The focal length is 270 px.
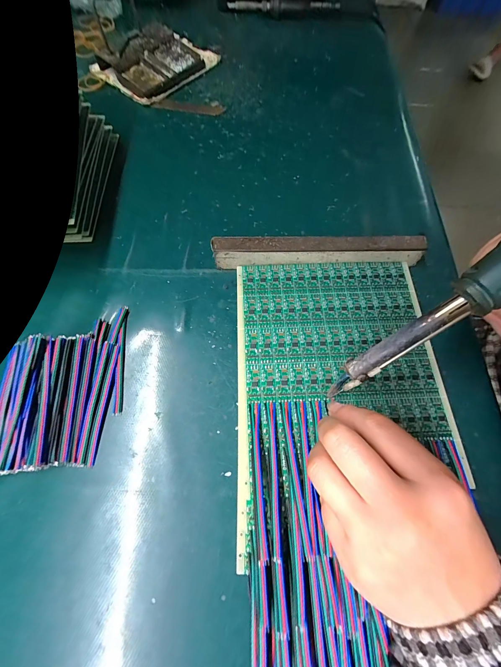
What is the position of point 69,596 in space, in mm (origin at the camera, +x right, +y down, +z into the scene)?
(-118, 172, 176)

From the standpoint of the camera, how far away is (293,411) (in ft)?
0.693

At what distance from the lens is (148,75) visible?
372 mm

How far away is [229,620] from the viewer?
0.562ft

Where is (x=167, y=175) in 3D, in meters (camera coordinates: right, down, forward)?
(-0.099, -0.189, 0.323)

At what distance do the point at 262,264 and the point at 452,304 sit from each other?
156 mm

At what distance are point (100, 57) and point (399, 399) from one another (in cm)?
55.8

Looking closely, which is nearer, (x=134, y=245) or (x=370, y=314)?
(x=370, y=314)

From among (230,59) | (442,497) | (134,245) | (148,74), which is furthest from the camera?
(230,59)

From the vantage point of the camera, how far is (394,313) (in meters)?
0.244

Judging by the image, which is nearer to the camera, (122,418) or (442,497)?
(442,497)

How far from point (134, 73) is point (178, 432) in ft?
1.567

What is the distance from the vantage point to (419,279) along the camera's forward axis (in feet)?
0.876

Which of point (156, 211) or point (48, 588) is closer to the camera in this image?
point (48, 588)

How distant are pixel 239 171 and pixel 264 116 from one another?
0.114m

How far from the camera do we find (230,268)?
26.9 centimetres

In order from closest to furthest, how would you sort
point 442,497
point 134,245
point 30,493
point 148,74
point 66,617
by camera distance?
point 442,497 → point 66,617 → point 30,493 → point 134,245 → point 148,74

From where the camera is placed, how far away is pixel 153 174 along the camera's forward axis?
32.3 cm

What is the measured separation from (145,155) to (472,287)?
366 millimetres

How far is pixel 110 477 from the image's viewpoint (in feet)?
0.665

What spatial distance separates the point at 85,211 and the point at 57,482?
248mm

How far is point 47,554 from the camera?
18.4 cm

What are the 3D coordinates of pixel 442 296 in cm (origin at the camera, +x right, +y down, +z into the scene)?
(18.6, -3.6, 26.0)
